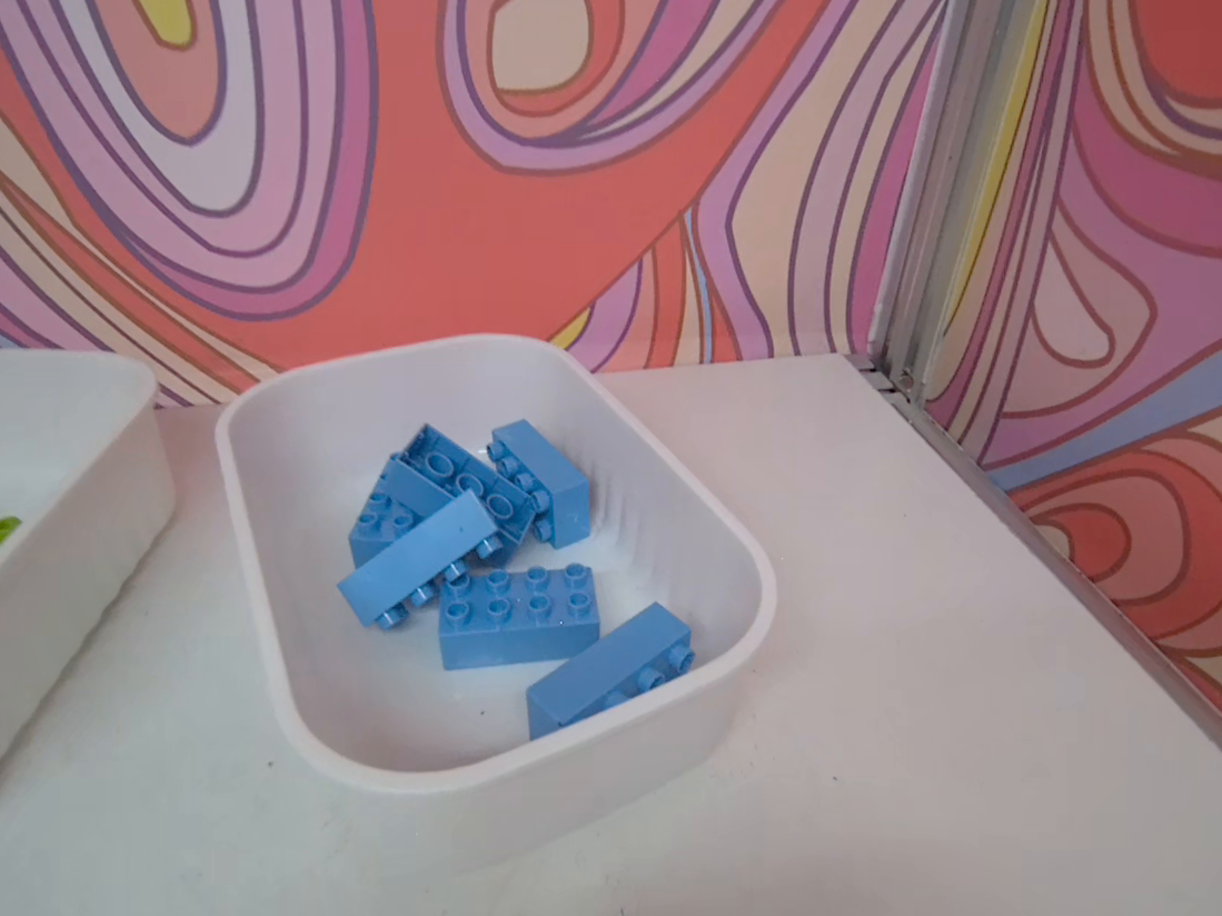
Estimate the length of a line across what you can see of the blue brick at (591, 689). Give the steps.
Physical size ≈ 6.7 cm
Edges: (530, 732), (686, 625)
Size in the image = √((686 − 530)² + (732 − 625)²) = 189 px
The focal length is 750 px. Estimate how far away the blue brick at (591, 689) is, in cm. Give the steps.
Depth = focal length × physical size / size in the image = 750 × 6.7 / 189 = 26.6 cm
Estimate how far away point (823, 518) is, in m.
0.389
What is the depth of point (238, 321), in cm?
47.6
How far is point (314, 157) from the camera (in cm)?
43.5
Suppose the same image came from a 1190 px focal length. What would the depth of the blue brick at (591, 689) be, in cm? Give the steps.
Depth = focal length × physical size / size in the image = 1190 × 6.7 / 189 = 42.2 cm
